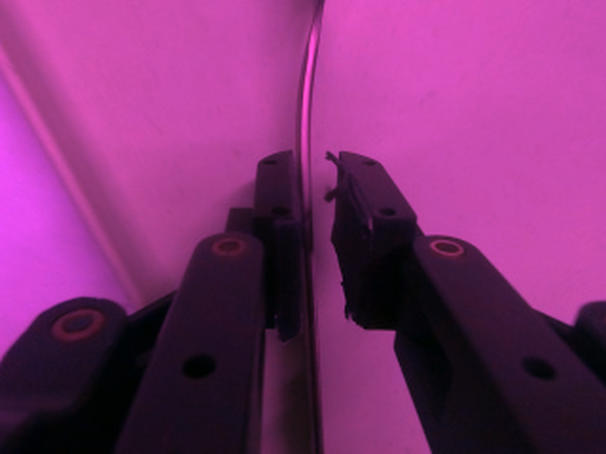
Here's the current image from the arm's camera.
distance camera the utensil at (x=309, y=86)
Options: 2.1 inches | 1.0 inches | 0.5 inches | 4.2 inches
4.2 inches
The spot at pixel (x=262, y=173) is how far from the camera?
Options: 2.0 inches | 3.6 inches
3.6 inches
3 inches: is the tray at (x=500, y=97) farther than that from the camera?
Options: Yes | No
Yes
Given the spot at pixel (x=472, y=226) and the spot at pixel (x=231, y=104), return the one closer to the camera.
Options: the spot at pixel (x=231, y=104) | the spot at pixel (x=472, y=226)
the spot at pixel (x=231, y=104)
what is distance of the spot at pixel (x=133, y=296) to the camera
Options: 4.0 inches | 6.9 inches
4.0 inches
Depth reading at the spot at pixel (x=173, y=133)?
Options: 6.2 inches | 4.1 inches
4.1 inches
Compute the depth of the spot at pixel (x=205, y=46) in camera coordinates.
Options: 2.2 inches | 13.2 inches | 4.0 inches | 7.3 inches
4.0 inches
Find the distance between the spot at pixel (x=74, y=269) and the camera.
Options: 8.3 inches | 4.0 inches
4.0 inches
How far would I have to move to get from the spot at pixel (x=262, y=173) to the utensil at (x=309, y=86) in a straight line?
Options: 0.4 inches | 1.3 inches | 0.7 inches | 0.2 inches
1.3 inches
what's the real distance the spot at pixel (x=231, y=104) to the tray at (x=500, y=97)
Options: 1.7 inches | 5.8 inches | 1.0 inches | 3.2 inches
3.2 inches
